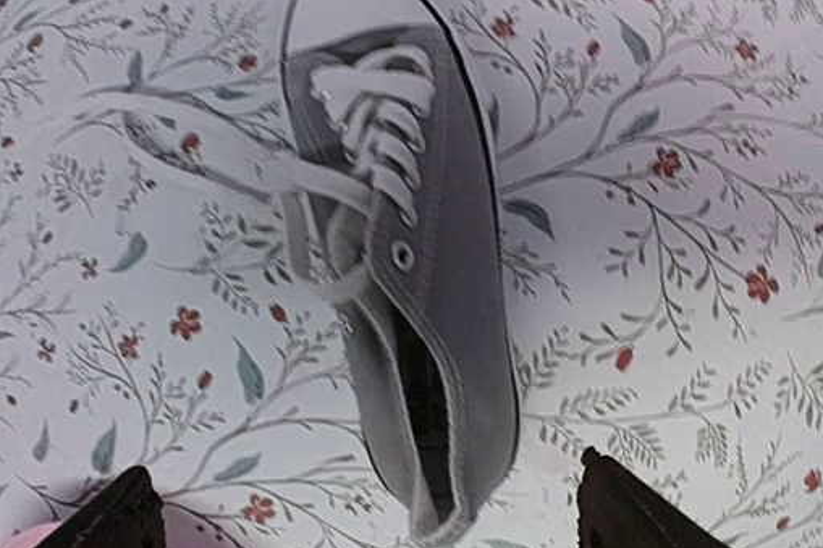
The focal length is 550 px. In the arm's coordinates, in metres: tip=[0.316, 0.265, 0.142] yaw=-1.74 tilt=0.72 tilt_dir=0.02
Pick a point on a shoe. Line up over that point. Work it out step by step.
Shoe: pixel (390, 173)
Where the gripper would land: (408, 437)
Error right in the image ≈ -0.002 m
Error up in the image ≈ 0.088 m
Image right, in the arm's axes = (cos(yaw), sin(yaw)) = (cos(-1.74), sin(-1.74)) = (-0.168, -0.986)
Image up, in the arm's axes = (-sin(yaw), cos(yaw)) = (0.986, -0.168)
Move = error right × image right + error up × image up = -0.002 × (-0.168, -0.986) + 0.088 × (0.986, -0.168) = (0.087, -0.013) m
Target = tip + move = (0.316, 0.265) + (0.087, -0.013) = (0.403, 0.252) m
Distance to move = √(0.087² + (-0.013)²) = 0.088 m
Lined up before the move (within 0.02 m)? 0.088 ≥ 0.02, so no
